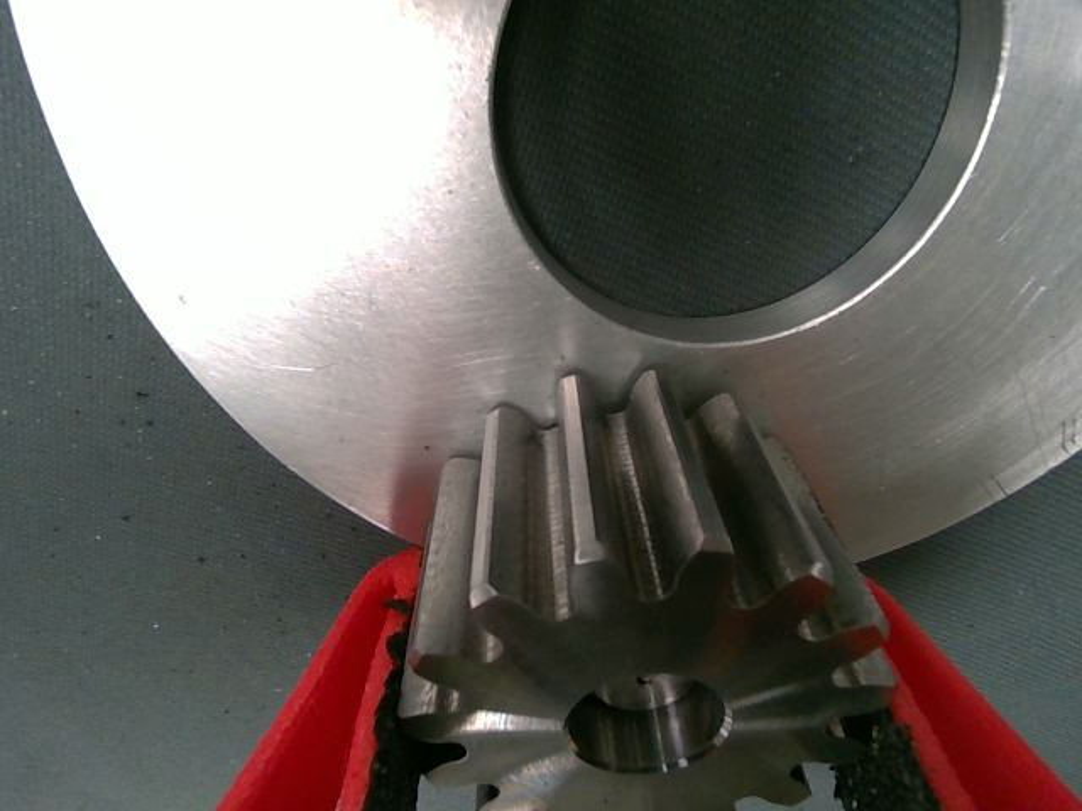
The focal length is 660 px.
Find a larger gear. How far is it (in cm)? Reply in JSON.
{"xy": [648, 625], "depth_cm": 6.0}
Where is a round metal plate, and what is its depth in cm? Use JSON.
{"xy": [283, 169], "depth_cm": 6.4}
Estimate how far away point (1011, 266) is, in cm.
7.3
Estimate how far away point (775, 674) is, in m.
0.065
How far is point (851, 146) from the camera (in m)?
0.072
